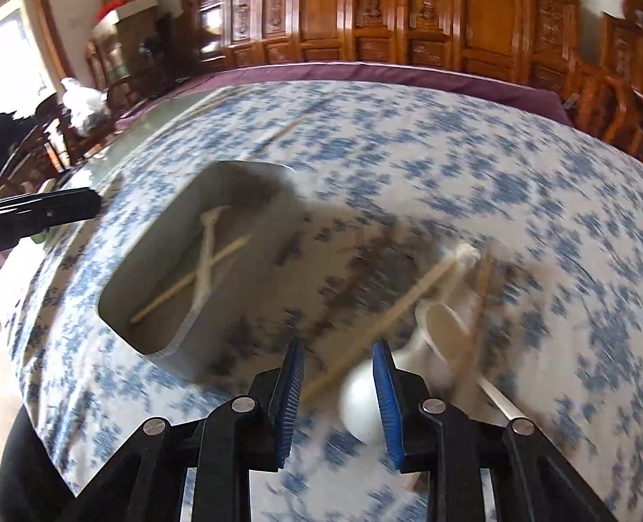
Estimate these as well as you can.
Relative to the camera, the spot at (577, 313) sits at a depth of 185mm.
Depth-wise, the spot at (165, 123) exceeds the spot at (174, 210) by 335mm.
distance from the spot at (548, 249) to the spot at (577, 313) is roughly 73mm
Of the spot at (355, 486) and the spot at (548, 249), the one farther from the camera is the spot at (548, 249).
